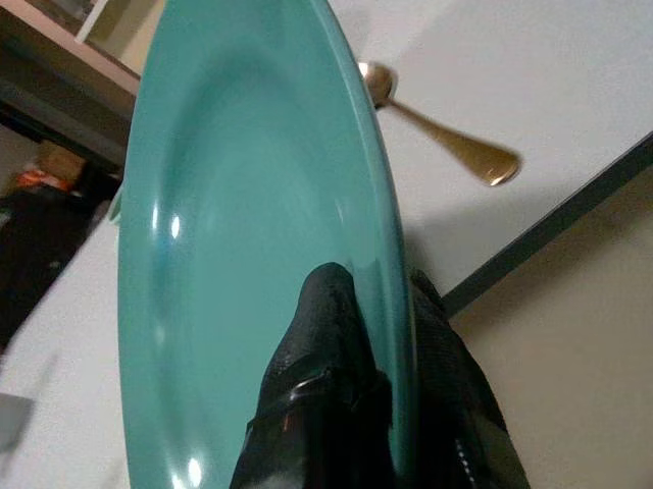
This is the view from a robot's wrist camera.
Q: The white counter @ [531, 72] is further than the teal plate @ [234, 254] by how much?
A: 2.9 centimeters
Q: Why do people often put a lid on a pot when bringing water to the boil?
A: A lid traps heat and steam, so the water boils sooner.
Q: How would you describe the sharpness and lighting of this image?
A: Slightly soft and grainy, with dim indoor light
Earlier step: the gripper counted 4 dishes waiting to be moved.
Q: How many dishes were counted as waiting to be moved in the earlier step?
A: 4 dishes
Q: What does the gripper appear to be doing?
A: It seems to be holding a dish by its rim, either picking it up or putting it down.
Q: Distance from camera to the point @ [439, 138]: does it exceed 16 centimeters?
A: Yes
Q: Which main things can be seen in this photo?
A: A teal plate, black gripper fingers, a gold-coloured utensil and a white surface are in view.
